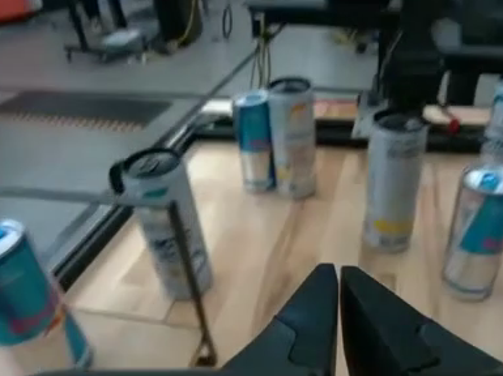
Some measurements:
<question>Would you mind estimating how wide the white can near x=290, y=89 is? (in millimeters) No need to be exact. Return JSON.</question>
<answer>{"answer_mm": 56}</answer>
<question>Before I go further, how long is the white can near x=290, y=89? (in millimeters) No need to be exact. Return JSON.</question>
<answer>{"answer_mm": 160}</answer>
